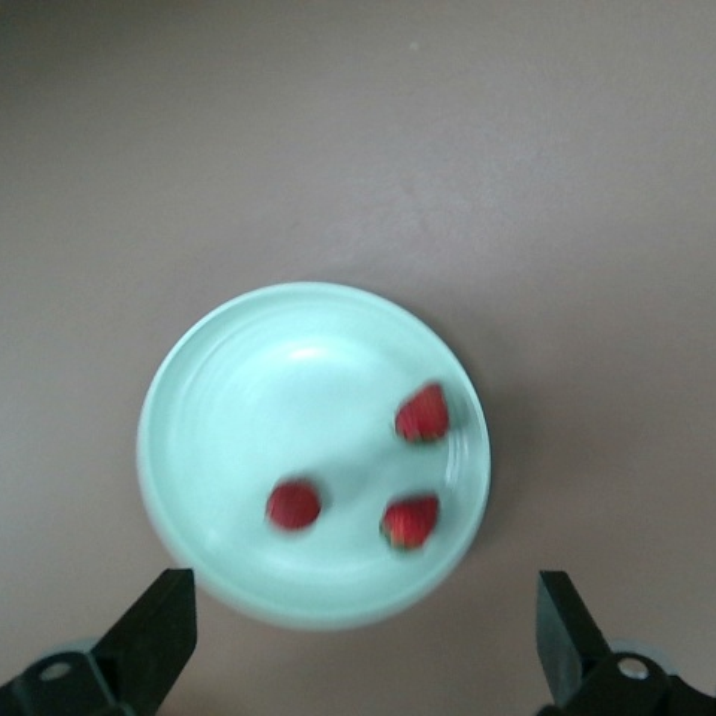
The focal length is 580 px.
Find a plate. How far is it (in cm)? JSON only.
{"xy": [249, 403], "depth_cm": 34.2}
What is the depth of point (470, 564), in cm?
35.5
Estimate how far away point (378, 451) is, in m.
0.343
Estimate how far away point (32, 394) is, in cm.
35.4
